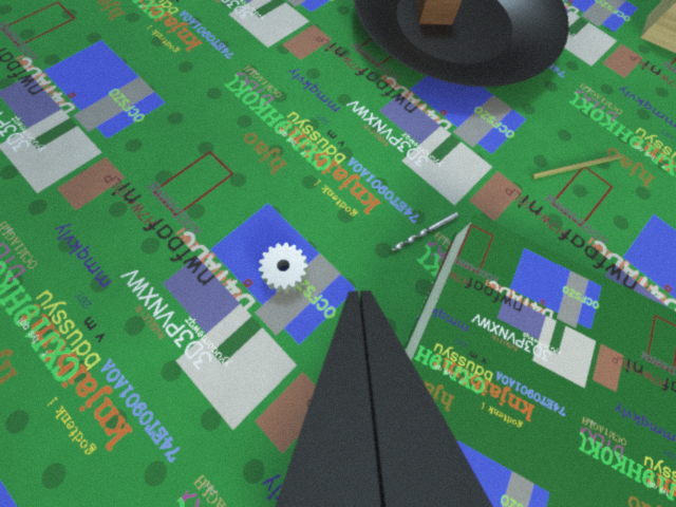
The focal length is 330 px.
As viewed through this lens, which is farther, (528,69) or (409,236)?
(528,69)

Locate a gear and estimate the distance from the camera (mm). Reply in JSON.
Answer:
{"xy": [279, 261], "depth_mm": 187}

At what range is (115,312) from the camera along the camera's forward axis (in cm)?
18.3

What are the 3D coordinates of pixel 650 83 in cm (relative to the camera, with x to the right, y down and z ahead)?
(25.7, -13.9, 26.8)

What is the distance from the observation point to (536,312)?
0.552 feet

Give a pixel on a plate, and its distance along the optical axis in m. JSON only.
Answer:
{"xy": [471, 39], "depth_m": 0.266}

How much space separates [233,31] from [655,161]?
1.101 feet

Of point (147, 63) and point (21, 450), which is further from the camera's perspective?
point (147, 63)

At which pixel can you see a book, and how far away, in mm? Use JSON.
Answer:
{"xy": [549, 375], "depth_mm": 158}

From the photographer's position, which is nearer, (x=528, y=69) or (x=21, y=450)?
(x=21, y=450)

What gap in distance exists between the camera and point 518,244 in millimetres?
180

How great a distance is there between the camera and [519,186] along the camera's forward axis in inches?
8.95

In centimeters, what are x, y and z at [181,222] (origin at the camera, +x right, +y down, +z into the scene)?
(-9.7, -1.9, 20.3)

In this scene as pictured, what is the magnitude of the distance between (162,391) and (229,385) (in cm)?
3.5

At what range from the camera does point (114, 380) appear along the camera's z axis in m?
0.17

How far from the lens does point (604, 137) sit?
0.25 metres

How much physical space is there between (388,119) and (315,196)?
0.273 ft

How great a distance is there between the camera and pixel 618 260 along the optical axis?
21.4 centimetres

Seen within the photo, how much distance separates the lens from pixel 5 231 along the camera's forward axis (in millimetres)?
193

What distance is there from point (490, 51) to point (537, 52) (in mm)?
34
